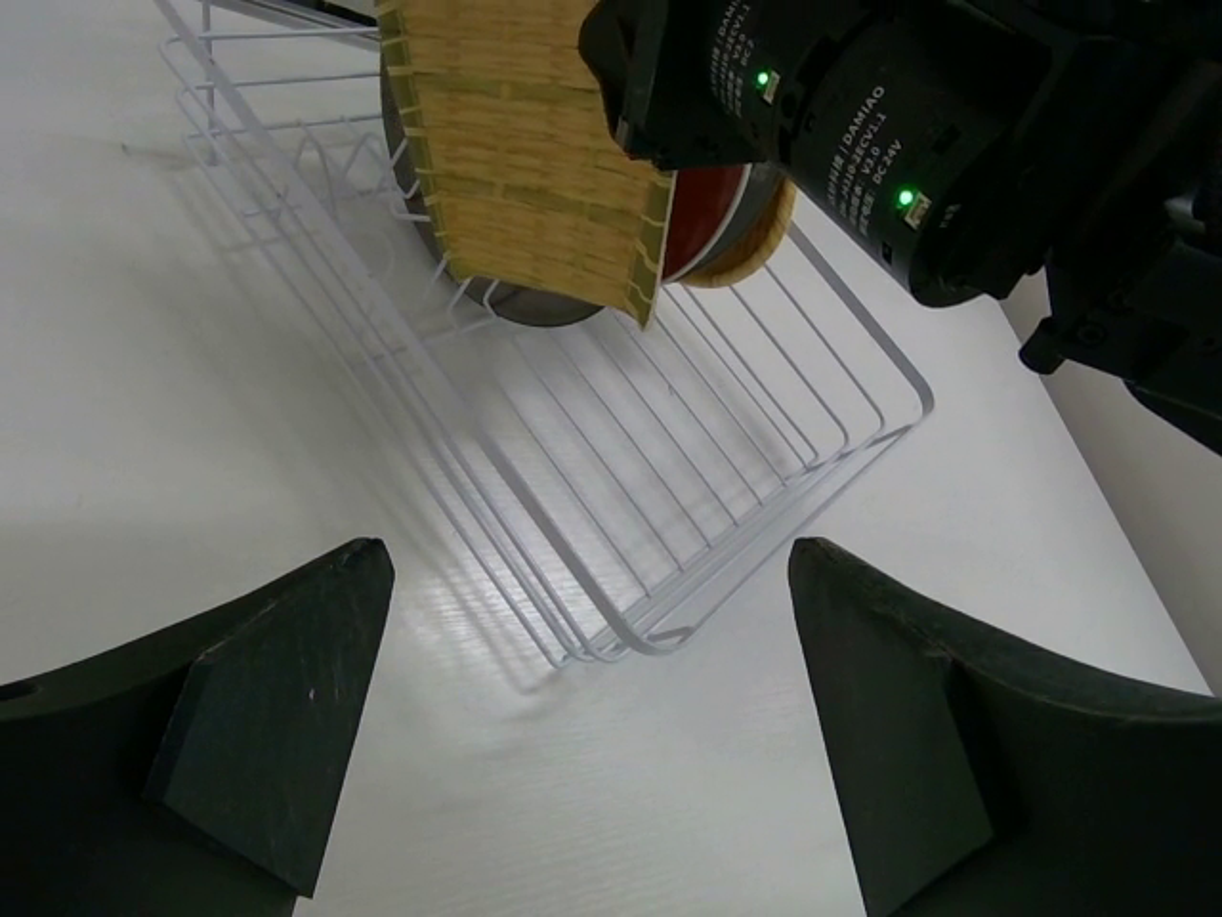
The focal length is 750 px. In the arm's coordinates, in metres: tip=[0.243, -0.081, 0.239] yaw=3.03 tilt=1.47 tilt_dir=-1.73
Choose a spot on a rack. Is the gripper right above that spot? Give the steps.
Rack: at (613, 472)
Going straight down, the gripper lands at: (358, 766)
Error right in the image ≈ 0.126 m
Error up in the image ≈ 0.188 m
Image right, in the arm's axes = (cos(yaw), sin(yaw)) = (cos(3.03), sin(3.03)) = (-0.994, 0.111)
Image up, in the arm's axes = (-sin(yaw), cos(yaw)) = (-0.111, -0.994)
Move = error right × image right + error up × image up = 0.126 × (-0.994, 0.111) + 0.188 × (-0.111, -0.994) = (-0.146, -0.173) m
Target = tip + move = (0.243, -0.081) + (-0.146, -0.173) = (0.097, -0.254) m
Distance to move = √((-0.146)² + (-0.173)²) = 0.226 m
Lined up (within 0.02 m)? 0.226 ≥ 0.02, so no
